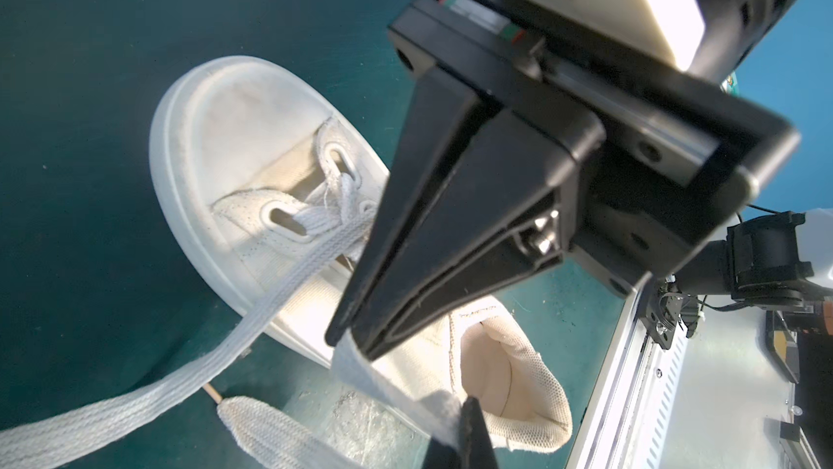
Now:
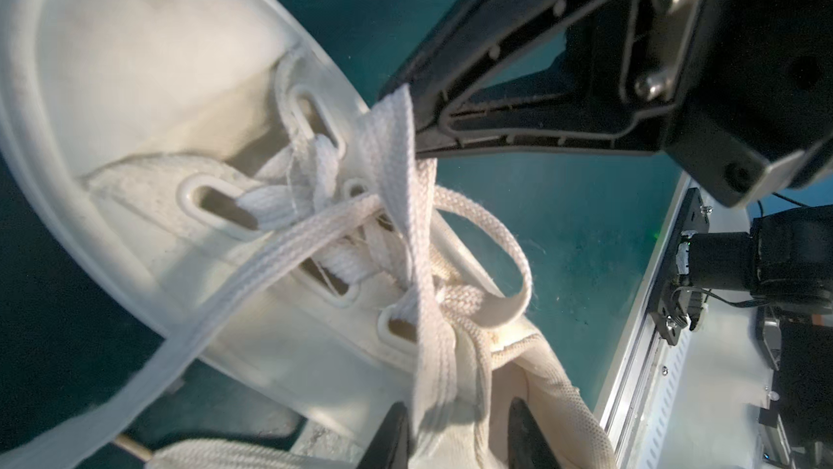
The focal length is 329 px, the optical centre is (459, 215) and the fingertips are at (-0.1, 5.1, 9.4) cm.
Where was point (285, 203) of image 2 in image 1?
[323, 217]
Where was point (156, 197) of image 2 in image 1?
[248, 215]
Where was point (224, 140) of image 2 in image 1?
[286, 179]
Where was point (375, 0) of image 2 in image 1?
[382, 75]
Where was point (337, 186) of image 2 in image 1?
[356, 205]
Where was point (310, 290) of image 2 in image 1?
[339, 274]
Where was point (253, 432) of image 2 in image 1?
[296, 391]
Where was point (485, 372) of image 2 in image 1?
[455, 327]
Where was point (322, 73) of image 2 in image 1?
[345, 134]
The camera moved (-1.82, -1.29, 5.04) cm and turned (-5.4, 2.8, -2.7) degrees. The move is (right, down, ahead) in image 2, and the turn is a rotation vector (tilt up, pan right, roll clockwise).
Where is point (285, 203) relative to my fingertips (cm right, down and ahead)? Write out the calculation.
Match in image 1: (323, 217)
Lens distortion: small, but non-square pixels can throw off triangulation
Estimated depth: about 10.0 cm
Right of the camera = (x - centre x) * depth / focal length = (285 - 459) * 10.0 / 329 = -5.3 cm
Down from the camera = (y - centre y) * depth / focal length = (203 - 215) * 10.0 / 329 = -0.4 cm
From the fingertips = (right, down, depth) - fingertips = (-5.3, -0.4, 10.0) - (-0.1, 5.1, 9.4) = (-5.2, -5.5, 0.6) cm
Would closing now pinch that exact spot? no
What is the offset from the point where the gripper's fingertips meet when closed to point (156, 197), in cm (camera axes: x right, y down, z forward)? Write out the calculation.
Match in image 1: (248, 215)
Lens distortion: small
With the camera's turn undone = (248, 215) rotated by (5.4, -2.8, 2.7) degrees = (224, 173)
Shift in x = 224 - 156 = 68 px
Pixels from centre = 224 - 459 = -235 px
Depth = (focal length * move right - pixels from centre * move ahead) / shift = (329 * (-1.82) - (-235) * 5.04) / 68 = (-598.78 - (-1184.4)) / 68 = 585.62 / 68 = 8.6 cm
Right of the camera = (x - centre x) * depth / focal length = (156 - 459) * 8.6 / 329 = -7.9 cm
Down from the camera = (y - centre y) * depth / focal length = (197 - 215) * 8.6 / 329 = -0.5 cm
From the fingertips = (right, down, depth) - fingertips = (-7.9, -0.5, 8.6) - (-0.1, 5.1, 9.4) = (-7.8, -5.6, -0.8) cm
Would closing now pinch that exact spot? no
